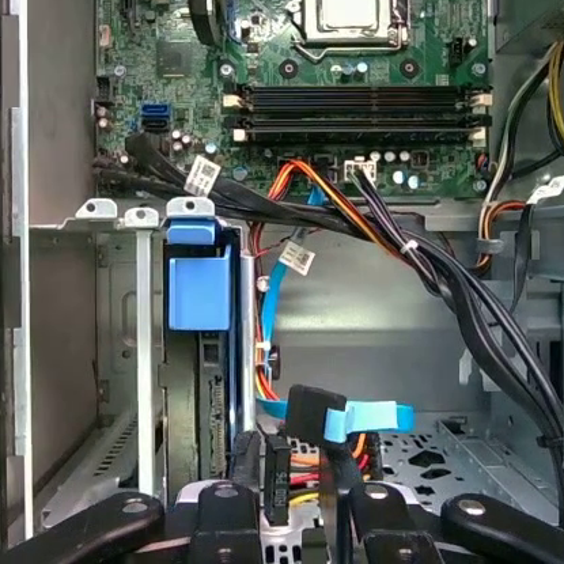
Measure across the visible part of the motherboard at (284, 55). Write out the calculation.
Physical size ≈ 24.4 cm
Edge pixels: (97, 55), (488, 55)
Size in pixels = 488 - 97 = 391 px
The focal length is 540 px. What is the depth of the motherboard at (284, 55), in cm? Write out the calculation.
Distance = focal length · physical size / size in pixels = 540 · 24.4 / 391 = 33.7 cm
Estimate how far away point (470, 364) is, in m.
0.292
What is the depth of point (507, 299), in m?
0.279
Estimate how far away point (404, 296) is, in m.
0.352
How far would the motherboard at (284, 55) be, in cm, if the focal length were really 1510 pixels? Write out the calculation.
Distance = focal length · physical size / size in pixels = 1510 · 24.4 / 391 = 94.2 cm
